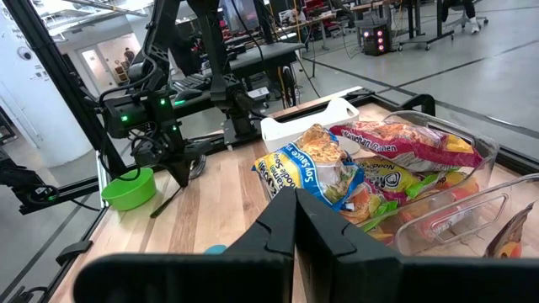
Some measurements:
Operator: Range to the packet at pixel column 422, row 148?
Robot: Looks like 11.0 in.
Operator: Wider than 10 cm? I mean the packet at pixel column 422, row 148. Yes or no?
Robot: no
